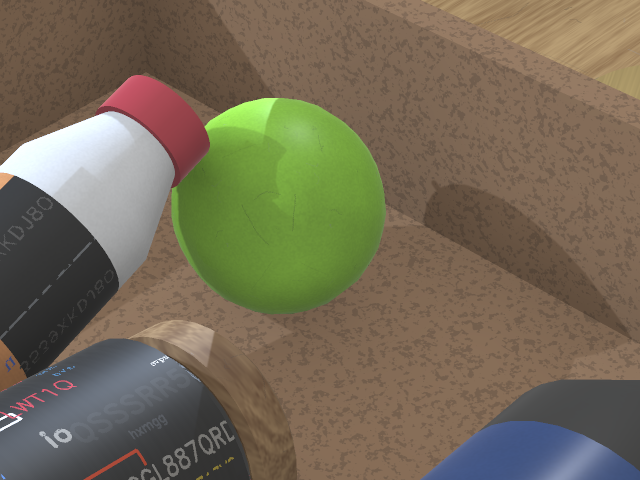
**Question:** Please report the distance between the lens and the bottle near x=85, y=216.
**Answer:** It's roughly 0.372 m from the lens.

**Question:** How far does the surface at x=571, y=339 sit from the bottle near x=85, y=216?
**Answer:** My estimate is 0.155 m.

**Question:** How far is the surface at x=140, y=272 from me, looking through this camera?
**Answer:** Around 0.460 m.

